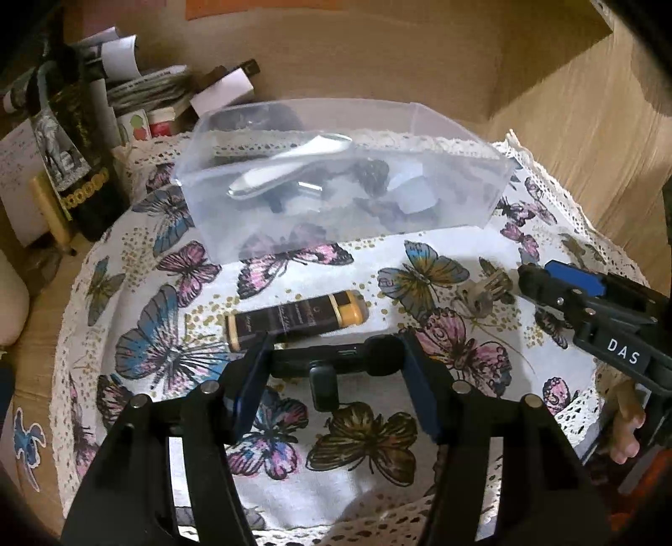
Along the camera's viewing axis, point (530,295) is 142 mm out.
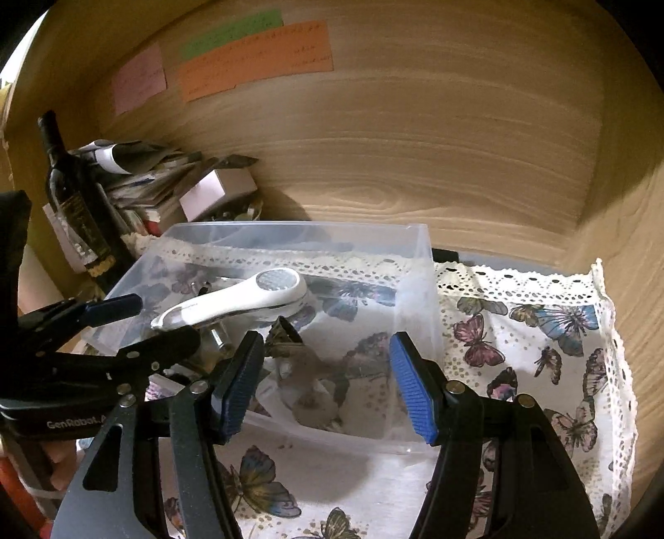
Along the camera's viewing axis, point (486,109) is 177 mm out.
